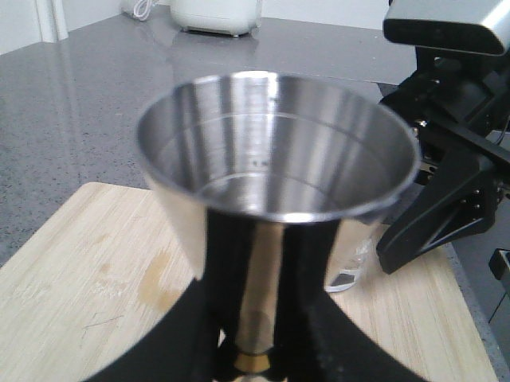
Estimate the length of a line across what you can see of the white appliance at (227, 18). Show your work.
Physical size ≈ 20.9 cm
Endpoints: (172, 18), (260, 18)
Size in pixels = 260 − 172 = 88 px
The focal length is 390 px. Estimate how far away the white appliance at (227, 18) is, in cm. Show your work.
Distance from the camera = focal length × physical size ÷ size in pixels = 390 × 20.9 ÷ 88 = 92.6 cm
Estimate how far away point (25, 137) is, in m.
0.418
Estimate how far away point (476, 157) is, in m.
0.214
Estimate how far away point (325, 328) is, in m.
0.075
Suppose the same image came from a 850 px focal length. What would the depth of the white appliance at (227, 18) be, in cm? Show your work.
Distance from the camera = focal length × physical size ÷ size in pixels = 850 × 20.9 ÷ 88 = 201.9 cm
